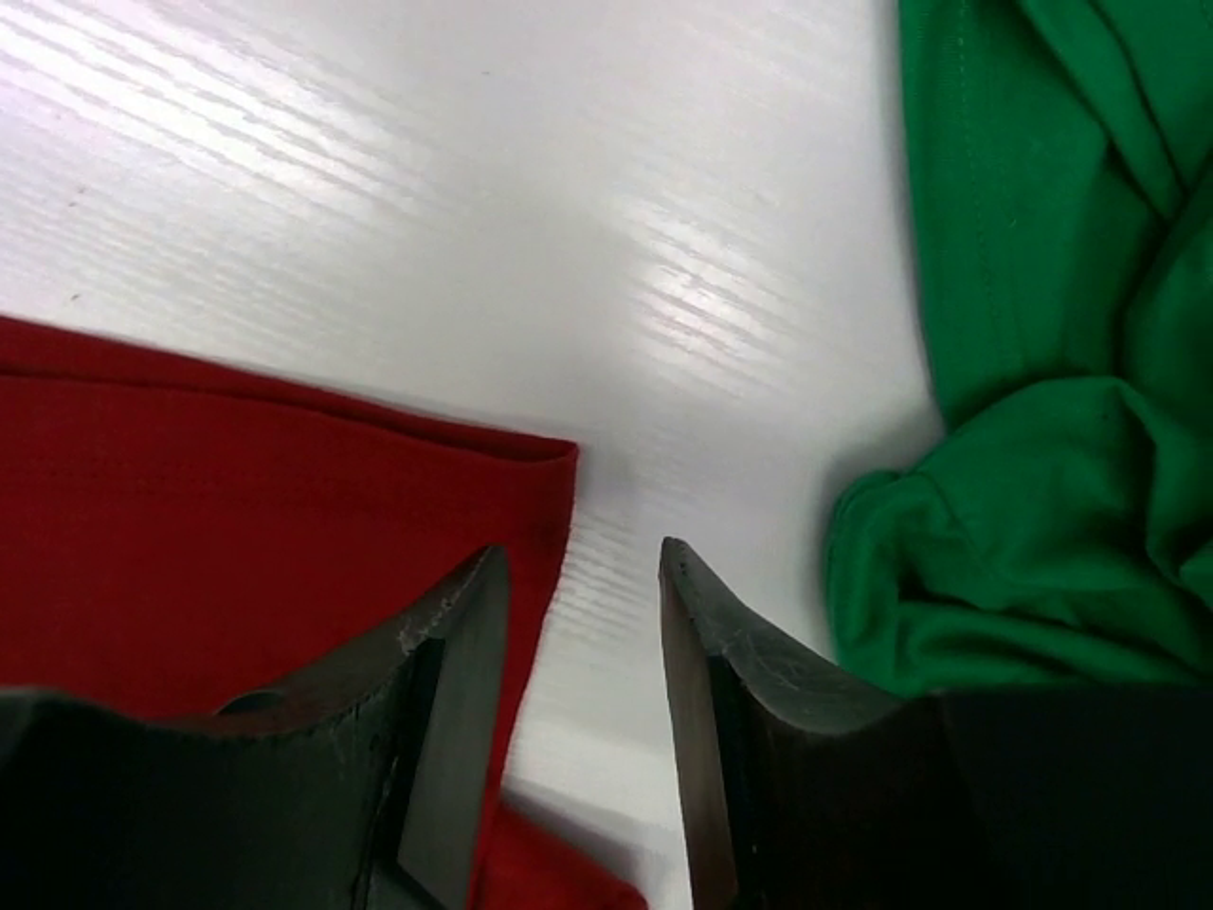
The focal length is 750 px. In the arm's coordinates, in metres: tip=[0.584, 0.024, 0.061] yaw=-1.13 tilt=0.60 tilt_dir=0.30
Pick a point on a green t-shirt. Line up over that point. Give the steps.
Green t-shirt: at (1043, 550)
Going straight down, the gripper lands at: (578, 516)
Gap right in the picture ≈ 0.099 m
Gap up in the picture ≈ -0.005 m
Picture right, in the arm's axes = (cos(yaw), sin(yaw)) = (cos(-1.13), sin(-1.13)) = (0.427, -0.904)
Picture up, in the arm's axes = (-sin(yaw), cos(yaw)) = (0.904, 0.427)
Move = gap right × picture right + gap up × picture up = 0.099 × (0.427, -0.904) + (-0.005) × (0.904, 0.427) = (0.038, -0.092) m
Goal = tip + move = (0.584, 0.024) + (0.038, -0.092) = (0.622, -0.068) m
Distance to move = √(0.038² + (-0.092)²) = 0.100 m
Already lined up (within 0.02 m)? 0.100 ≥ 0.02, so no
